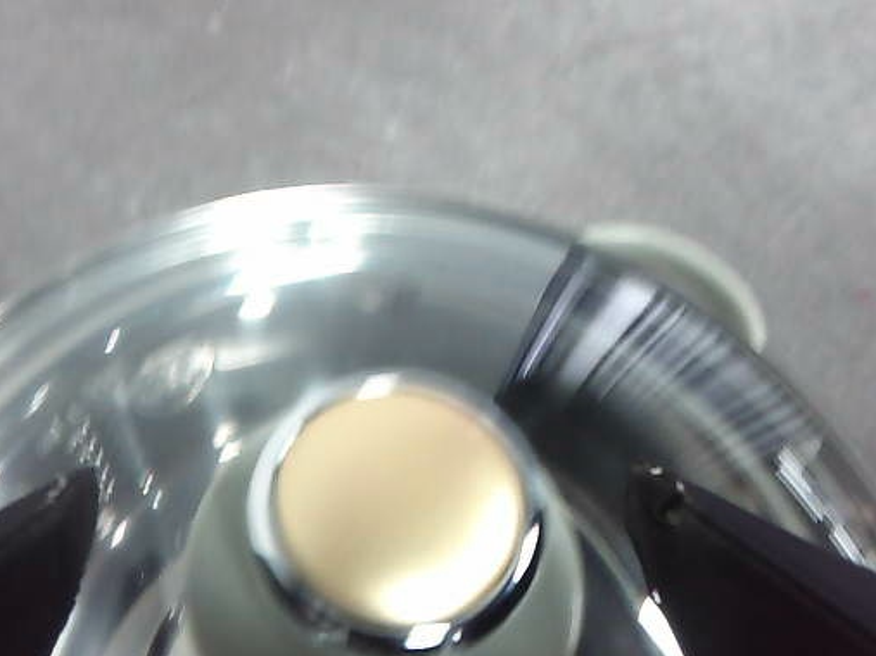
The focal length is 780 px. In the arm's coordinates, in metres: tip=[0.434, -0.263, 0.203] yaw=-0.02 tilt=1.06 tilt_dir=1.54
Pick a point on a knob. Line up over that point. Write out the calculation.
Knob: at (396, 520)
Spot straight below the gripper: (364, 489)
Error right in the picture ~ 0.005 m
Error up in the picture ~ -0.006 m
Picture right, in the arm's axes = (cos(yaw), sin(yaw)) = (cos(-0.02), sin(-0.02)) = (1.000, -0.020)
Picture up, in the arm's axes = (-sin(yaw), cos(yaw)) = (0.020, 1.000)
Move = error right * picture right + error up * picture up = 0.005 * (1.000, -0.020) + (-0.006) * (0.020, 1.000) = (0.005, -0.006) m
Goal = tip + move = (0.434, -0.263) + (0.005, -0.006) = (0.439, -0.269) m
Length of the move = sqrt(0.005**2 + (-0.006)**2) = 0.008 m
Lined up already (within 0.02 m)? 0.008 < 0.02, so yes
